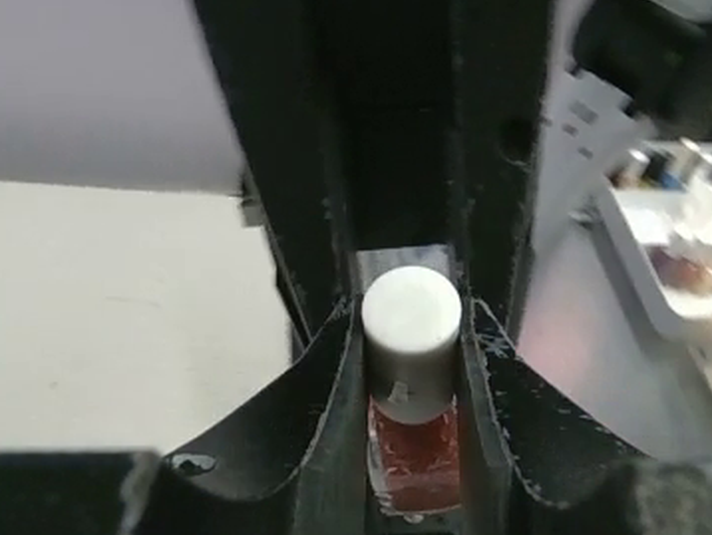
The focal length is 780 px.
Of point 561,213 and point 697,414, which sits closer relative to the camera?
point 561,213

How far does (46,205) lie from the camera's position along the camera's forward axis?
0.727m

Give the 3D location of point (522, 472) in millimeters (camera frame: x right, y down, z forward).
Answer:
(15, 19, 72)

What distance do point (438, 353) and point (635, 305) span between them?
0.726 metres

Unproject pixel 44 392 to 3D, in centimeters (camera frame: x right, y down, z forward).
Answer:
(-23.1, 9.3, 60.9)

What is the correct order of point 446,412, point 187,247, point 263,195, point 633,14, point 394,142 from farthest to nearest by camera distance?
point 187,247 > point 633,14 > point 394,142 > point 263,195 > point 446,412

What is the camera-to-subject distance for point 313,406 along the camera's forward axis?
95 millimetres

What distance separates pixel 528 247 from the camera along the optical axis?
0.162m

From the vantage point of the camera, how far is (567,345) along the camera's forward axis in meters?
0.737

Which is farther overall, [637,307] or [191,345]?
[637,307]

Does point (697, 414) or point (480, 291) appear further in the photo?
point (697, 414)

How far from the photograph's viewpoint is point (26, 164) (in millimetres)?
797

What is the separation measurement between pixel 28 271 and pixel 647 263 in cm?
57.9

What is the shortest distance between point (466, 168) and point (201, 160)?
69.7cm

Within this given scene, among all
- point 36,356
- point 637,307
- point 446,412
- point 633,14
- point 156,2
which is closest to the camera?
point 446,412

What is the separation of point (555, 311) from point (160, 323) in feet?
1.221

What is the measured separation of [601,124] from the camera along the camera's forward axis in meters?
0.464

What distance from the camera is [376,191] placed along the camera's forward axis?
0.616 ft

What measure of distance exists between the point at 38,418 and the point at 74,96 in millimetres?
310

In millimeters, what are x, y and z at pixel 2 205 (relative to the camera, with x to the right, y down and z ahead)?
(-312, -55, 717)

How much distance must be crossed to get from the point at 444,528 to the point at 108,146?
0.487 meters

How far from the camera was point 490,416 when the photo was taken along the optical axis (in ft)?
0.297

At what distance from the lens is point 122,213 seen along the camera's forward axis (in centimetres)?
73.9
